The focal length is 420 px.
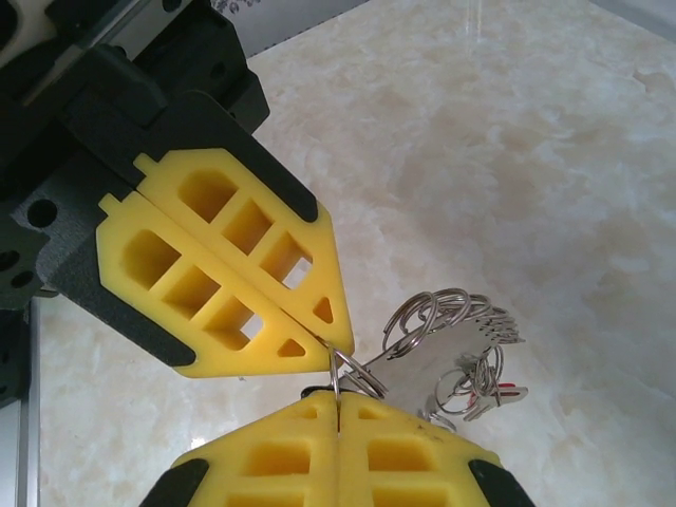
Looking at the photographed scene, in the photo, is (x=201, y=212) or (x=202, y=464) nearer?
(x=202, y=464)

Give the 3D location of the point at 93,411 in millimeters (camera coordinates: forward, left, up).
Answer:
(344, 205, -128)

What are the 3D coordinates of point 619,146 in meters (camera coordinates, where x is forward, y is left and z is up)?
(0.370, -0.253, 0.101)

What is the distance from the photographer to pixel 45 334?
1.307 feet

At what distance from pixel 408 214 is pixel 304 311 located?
0.976 ft

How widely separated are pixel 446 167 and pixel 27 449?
17.39 inches

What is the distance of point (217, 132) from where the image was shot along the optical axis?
90mm

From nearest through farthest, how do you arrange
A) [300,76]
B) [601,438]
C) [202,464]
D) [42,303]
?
[202,464] < [601,438] < [42,303] < [300,76]

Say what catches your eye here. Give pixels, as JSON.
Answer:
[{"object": "keyring", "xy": [341, 369]}]

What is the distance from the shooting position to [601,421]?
0.862 ft

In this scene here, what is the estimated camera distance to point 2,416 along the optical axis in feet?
1.191

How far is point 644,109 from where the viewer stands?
386 millimetres

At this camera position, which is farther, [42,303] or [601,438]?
[42,303]

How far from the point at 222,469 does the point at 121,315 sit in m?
0.043

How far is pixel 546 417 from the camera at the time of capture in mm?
271

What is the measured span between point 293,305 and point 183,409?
28.0 cm

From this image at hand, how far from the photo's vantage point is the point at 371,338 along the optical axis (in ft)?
1.071

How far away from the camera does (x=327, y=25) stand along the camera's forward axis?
58.6cm
